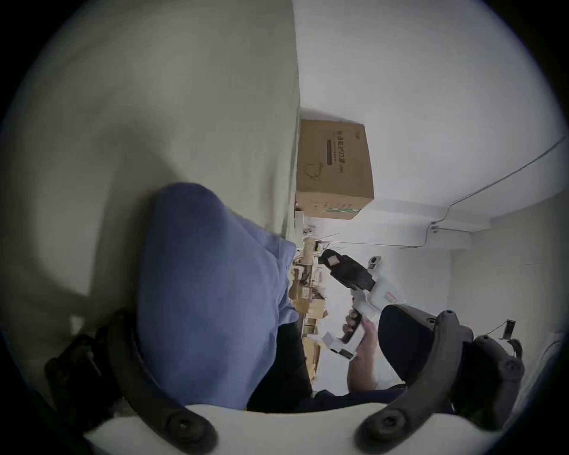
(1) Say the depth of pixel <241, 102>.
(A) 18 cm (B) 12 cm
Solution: B
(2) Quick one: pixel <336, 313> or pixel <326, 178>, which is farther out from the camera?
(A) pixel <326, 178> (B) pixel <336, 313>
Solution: B
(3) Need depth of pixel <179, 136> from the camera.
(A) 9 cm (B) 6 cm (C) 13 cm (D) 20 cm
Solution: B
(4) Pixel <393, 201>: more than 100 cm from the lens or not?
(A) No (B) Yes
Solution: B
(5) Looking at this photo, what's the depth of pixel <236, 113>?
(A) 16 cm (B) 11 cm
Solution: B
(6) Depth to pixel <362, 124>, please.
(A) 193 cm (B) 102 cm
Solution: B
